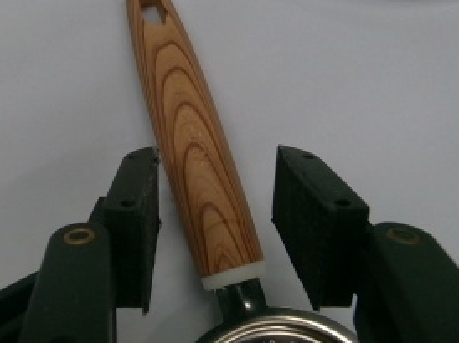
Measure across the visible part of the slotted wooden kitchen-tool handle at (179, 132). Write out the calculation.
Real size ~ 2.2 cm
Edges: (157, 139), (218, 120)
Size in pixels = sqrt((218 - 157)**2 + (139 - 120)**2) = 64 px
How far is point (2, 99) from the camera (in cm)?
14.2
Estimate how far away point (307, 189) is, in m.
0.08
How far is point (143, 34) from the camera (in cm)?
13.8
